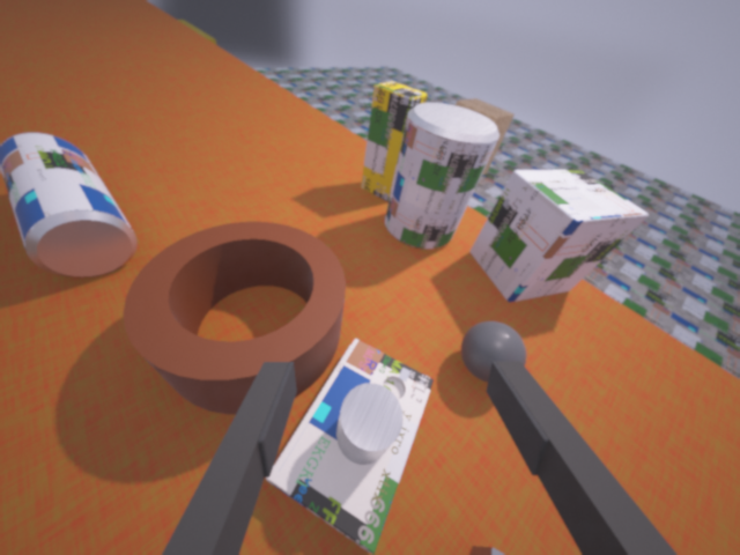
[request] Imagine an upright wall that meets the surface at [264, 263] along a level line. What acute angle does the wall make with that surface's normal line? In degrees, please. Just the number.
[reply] 90
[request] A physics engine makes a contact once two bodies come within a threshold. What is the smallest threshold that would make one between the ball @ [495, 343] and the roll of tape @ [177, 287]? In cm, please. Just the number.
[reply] 8
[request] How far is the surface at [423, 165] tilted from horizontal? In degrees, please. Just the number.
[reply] 90
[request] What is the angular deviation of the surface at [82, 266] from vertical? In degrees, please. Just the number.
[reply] 0
